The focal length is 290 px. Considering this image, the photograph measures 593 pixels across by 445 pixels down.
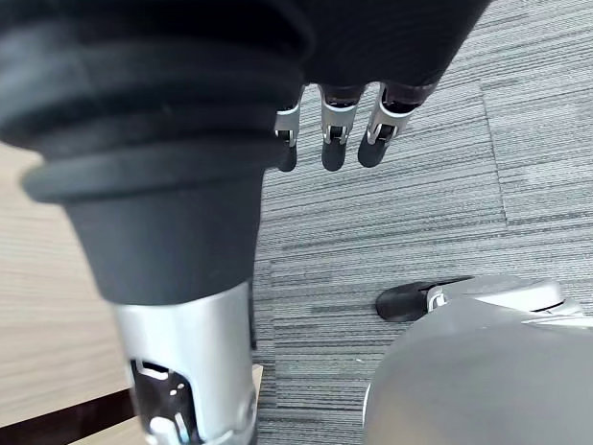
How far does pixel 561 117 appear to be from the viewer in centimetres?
54.8

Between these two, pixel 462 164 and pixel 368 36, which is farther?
pixel 462 164

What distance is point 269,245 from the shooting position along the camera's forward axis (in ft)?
2.27

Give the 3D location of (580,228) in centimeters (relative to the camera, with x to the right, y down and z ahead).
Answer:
(49.1, 1.1, 50.2)

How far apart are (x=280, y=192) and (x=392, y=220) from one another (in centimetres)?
27.2

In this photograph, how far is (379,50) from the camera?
2.68 inches

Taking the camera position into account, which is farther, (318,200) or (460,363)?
(318,200)

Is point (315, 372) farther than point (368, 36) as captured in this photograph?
Yes

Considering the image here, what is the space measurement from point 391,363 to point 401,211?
0.47 meters

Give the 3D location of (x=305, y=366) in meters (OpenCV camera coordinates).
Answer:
(0.019, 0.307, 0.601)

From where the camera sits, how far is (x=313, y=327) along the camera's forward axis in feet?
2.01

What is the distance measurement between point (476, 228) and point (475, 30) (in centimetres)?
43.6

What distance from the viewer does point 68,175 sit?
0.05 metres

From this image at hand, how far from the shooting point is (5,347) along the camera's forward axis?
27.6cm

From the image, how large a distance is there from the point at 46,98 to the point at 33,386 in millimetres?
401

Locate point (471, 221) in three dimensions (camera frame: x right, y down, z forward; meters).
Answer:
(0.335, -0.002, 0.560)

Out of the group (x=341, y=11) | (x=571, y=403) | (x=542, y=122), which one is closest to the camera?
(x=341, y=11)

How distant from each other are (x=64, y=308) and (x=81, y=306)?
2.0 cm

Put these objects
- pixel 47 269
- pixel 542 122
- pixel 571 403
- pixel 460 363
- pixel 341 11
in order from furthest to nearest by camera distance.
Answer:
pixel 542 122 → pixel 47 269 → pixel 460 363 → pixel 571 403 → pixel 341 11

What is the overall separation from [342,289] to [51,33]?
2.009 ft

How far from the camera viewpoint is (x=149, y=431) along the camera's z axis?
0.06m

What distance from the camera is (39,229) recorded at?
32.5 centimetres

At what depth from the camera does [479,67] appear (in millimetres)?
618
